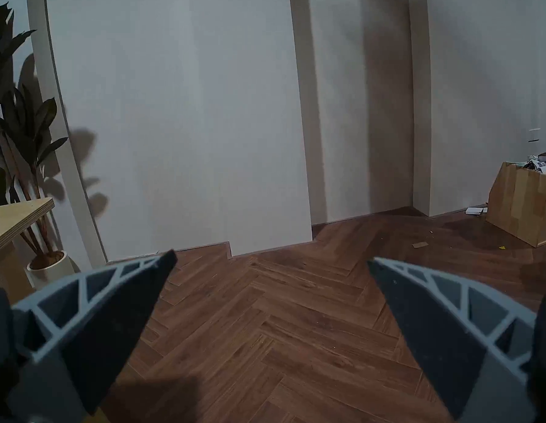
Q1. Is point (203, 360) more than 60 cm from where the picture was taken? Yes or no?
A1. Yes

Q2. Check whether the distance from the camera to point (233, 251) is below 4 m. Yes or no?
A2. Yes

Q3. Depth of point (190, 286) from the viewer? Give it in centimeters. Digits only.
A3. 151.5

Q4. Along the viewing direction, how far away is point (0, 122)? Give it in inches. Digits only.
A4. 44.9

